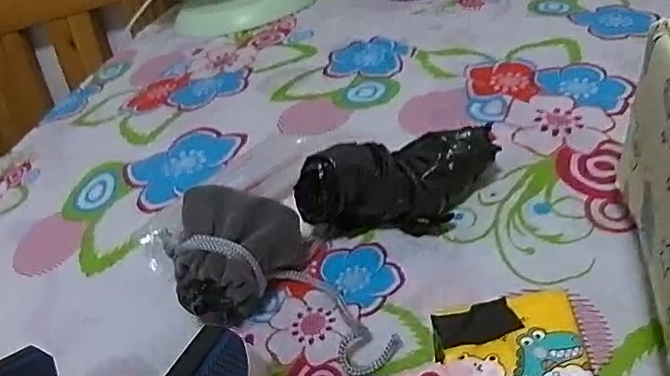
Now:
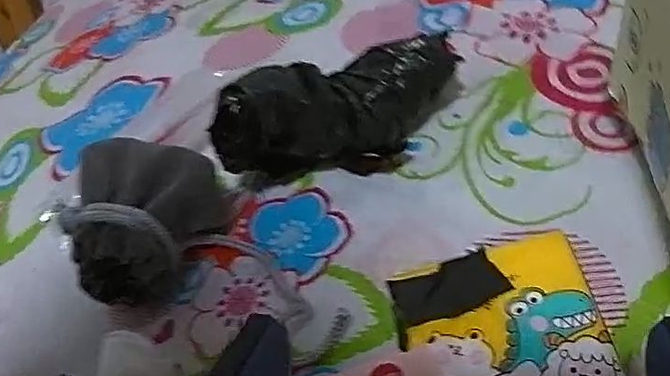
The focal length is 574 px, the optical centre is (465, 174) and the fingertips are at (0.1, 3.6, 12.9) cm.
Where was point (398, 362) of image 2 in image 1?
[438, 371]
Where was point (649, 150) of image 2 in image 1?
[642, 233]
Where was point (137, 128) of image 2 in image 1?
[226, 177]
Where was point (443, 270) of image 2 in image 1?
[473, 311]
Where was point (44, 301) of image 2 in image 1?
[133, 309]
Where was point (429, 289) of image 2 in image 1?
[461, 323]
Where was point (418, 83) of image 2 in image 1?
[464, 167]
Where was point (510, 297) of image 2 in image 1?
[521, 333]
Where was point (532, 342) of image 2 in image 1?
[533, 365]
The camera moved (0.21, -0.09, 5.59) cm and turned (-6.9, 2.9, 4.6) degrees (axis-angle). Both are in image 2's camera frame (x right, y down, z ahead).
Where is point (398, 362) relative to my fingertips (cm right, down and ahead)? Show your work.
In image 1: (438, 371)
Lens distortion: small
Without the rotation = (438, 371) rotated by (6.9, -2.9, -4.6) degrees = (423, 300)
Disparity in y = 300 − 362 = -62 px
Pixels from centre = 300 − 174 = 126 px
Depth = (focal length × move down − pixels from centre × move ahead) ÷ disparity = (574 × (-0.09) − 126 × 5.59) ÷ (-62) = (-51.66 − 704.34) ÷ (-62) = -756 ÷ (-62) = 12.2 cm
Right of the camera ≈ -1.5 cm
Down from the camera ≈ 4.2 cm
From the fingertips = (right, down, depth) − fingertips = (-1.5, 4.2, 12.2) − (0.1, 3.6, 12.9) = (-1.6, 0.6, -0.7) cm
Would the fingertips close on that exact spot? yes
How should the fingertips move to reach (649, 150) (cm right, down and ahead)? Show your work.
In image 1: (642, 233)
Lens distortion: small
Without the rotation = (642, 233) rotated by (6.9, -2.9, -4.6) degrees = (611, 150)
Disparity in x = 611 − 649 = -38 px
Pixels from centre = 611 − 465 = 146 px
Depth = (focal length × move right − pixels from centre × move ahead) ÷ disparity = (574 × 0.21 − 146 × 5.59) ÷ (-38) = (120.54 − 816.14) ÷ (-38) = -695.6 ÷ (-38) = 18.3 cm
Right of the camera ≈ 6.1 cm
Down from the camera ≈ -0.8 cm
From the fingertips = (right, down, depth) − fingertips = (6.1, -0.8, 18.3) − (0.1, 3.6, 12.9) = (6.0, -4.4, 5.4) cm
Would the fingertips close on that exact spot? no
